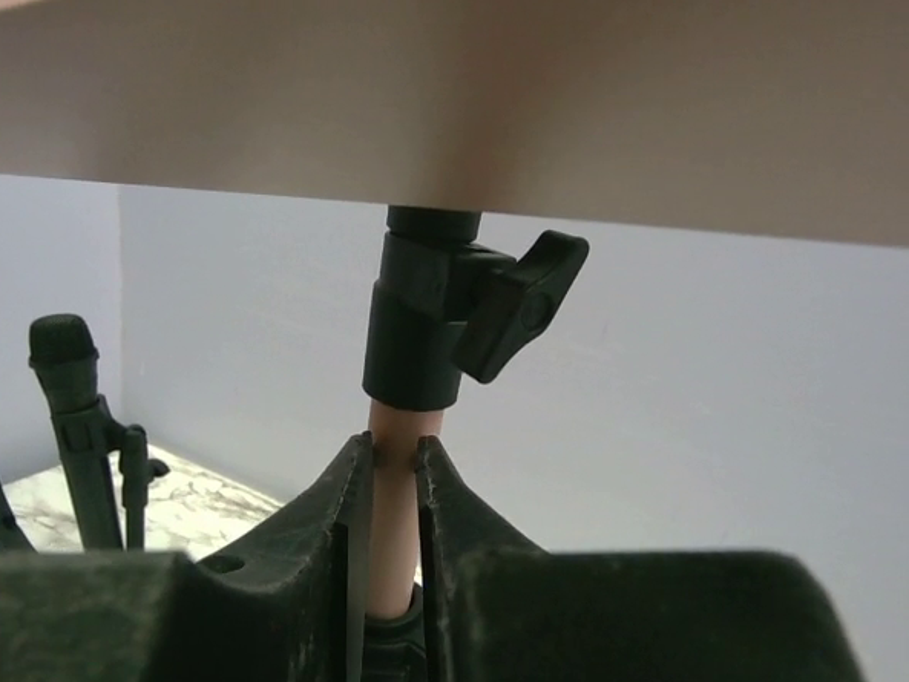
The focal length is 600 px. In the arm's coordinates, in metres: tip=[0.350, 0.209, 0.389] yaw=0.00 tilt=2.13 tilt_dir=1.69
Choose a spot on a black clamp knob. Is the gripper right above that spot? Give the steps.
Black clamp knob: at (521, 295)
Where the gripper would land: (399, 450)
Gap right in the picture ≈ 0.022 m
Gap up in the picture ≈ 0.005 m
Picture right, in the arm's axes = (cos(yaw), sin(yaw)) = (cos(0.00), sin(0.00)) = (1.000, 0.000)
Picture up, in the arm's axes = (-sin(yaw), cos(yaw)) = (0.000, 1.000)
Move = gap right × picture right + gap up × picture up = 0.022 × (1.000, 0.000) + 0.005 × (0.000, 1.000) = (0.022, 0.005) m
New position = tip + move = (0.350, 0.209) + (0.022, 0.005) = (0.372, 0.214) m
Distance to move = √(0.022² + 0.005²) = 0.023 m
Lined up (within 0.02 m)? 0.023 ≥ 0.02, so no
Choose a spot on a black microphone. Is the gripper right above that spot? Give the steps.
Black microphone: at (62, 348)
Where the gripper would land: (399, 450)
Gap right in the picture ≈ -0.263 m
Gap up in the picture ≈ 0.310 m
Picture right, in the arm's axes = (cos(yaw), sin(yaw)) = (cos(0.00), sin(0.00)) = (1.000, 0.000)
Picture up, in the arm's axes = (-sin(yaw), cos(yaw)) = (0.000, 1.000)
Move = gap right × picture right + gap up × picture up = -0.263 × (1.000, 0.000) + 0.310 × (0.000, 1.000) = (-0.263, 0.310) m
New position = tip + move = (0.350, 0.209) + (-0.263, 0.310) = (0.087, 0.519) m
Distance to move = √((-0.263)² + 0.310²) = 0.407 m
Lined up (within 0.02 m)? 0.407 ≥ 0.02, so no
